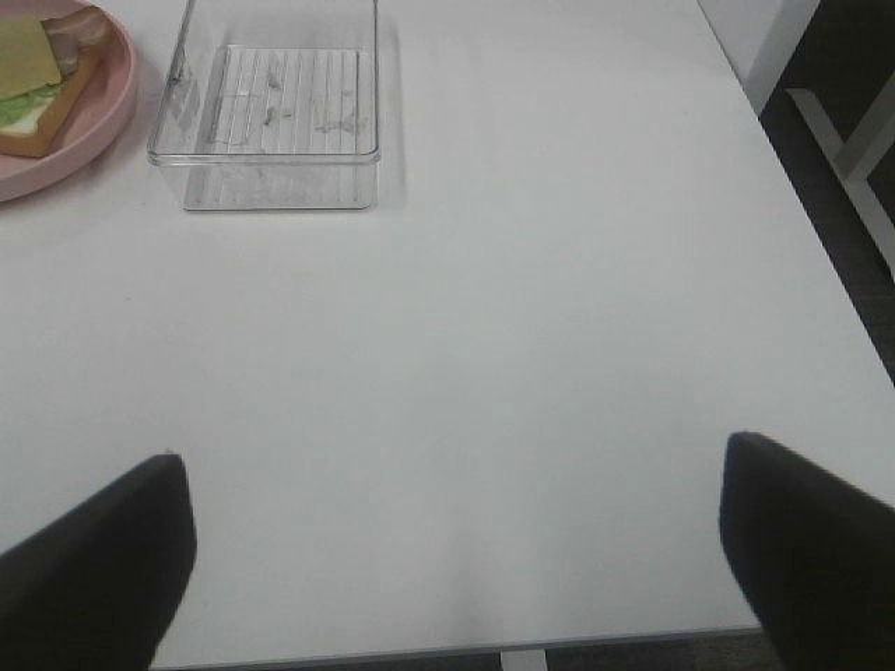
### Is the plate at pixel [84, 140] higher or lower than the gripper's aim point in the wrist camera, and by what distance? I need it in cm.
1.5 cm up

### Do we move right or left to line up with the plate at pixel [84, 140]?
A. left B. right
A. left

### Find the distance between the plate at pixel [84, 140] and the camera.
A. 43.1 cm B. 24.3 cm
A. 43.1 cm

